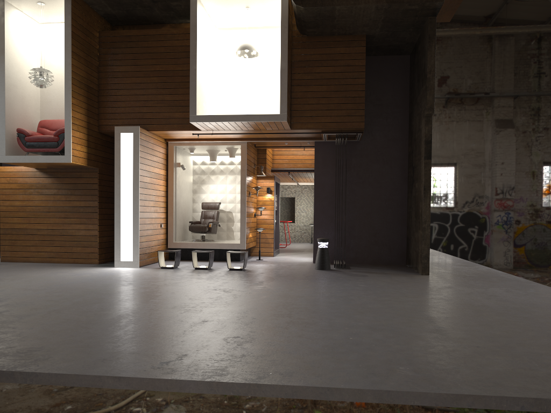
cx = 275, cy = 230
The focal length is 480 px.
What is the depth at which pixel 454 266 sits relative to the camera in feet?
37.2

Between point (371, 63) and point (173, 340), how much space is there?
9.37 metres

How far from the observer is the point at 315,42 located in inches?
407

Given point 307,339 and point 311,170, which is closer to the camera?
point 307,339

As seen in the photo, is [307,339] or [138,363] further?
[307,339]

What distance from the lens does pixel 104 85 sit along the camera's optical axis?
10911 mm

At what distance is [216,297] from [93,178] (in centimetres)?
584

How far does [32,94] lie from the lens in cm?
1084

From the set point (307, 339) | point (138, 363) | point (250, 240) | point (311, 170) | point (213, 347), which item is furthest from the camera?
point (311, 170)

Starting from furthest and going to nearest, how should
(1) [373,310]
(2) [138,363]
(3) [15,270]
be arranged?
1. (3) [15,270]
2. (1) [373,310]
3. (2) [138,363]

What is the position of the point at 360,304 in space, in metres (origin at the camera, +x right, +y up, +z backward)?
(1.13, -0.99, -6.32)

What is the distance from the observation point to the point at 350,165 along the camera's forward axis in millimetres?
11705

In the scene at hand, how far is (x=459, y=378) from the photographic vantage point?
345 centimetres

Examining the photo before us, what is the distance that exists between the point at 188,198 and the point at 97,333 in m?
8.90

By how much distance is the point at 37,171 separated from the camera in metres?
11.2

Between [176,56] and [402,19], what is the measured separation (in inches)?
193

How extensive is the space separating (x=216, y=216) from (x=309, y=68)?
15.8 ft

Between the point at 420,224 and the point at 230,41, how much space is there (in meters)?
6.17

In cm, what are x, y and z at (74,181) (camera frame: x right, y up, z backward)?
(-466, 113, -1106)

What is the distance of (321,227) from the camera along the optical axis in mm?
11828

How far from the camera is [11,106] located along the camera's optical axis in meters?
10.1

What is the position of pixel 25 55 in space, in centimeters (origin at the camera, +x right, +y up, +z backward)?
(-556, 390, -1060)

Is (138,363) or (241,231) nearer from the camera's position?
(138,363)
